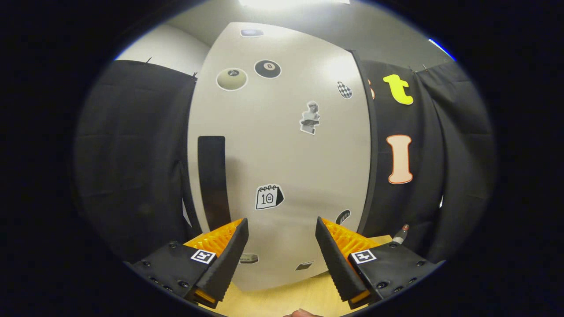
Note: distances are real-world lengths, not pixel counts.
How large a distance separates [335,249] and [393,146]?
0.760 m

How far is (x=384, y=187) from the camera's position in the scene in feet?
2.049

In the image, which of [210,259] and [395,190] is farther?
[395,190]

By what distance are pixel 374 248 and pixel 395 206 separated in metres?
0.792

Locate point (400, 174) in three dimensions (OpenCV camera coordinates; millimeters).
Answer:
(614, 63, 595)

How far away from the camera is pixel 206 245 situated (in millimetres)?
86

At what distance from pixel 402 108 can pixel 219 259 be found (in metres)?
0.979

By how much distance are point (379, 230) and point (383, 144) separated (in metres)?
0.562

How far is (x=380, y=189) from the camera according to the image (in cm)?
62.9

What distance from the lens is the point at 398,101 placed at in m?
0.570

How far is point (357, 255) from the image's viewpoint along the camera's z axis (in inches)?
2.76

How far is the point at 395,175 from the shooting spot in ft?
1.982

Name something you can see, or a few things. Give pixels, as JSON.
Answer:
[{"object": "black vertical handle", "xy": [213, 180]}, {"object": "light wooden floor", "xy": [282, 297]}, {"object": "white shoe cabinet door", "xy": [282, 145]}]

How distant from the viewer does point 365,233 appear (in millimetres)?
653

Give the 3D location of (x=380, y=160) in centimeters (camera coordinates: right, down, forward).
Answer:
(48.6, -2.2, 62.8)

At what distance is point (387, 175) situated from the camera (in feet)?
2.024

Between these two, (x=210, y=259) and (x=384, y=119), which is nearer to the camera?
(x=210, y=259)

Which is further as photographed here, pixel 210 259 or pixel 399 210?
pixel 399 210
